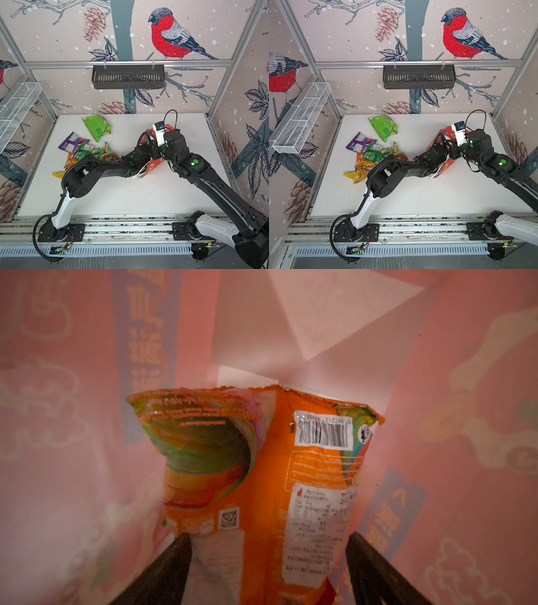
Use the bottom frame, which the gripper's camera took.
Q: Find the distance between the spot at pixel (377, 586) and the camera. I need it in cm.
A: The camera is 7 cm from the spot at pixel (377, 586).
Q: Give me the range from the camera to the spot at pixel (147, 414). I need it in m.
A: Close to 0.07 m.
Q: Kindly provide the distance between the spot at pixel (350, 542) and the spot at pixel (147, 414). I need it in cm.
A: Straight line: 10 cm.
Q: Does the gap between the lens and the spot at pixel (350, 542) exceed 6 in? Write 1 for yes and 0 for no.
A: 0
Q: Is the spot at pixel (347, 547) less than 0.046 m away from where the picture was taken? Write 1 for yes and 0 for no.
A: 0
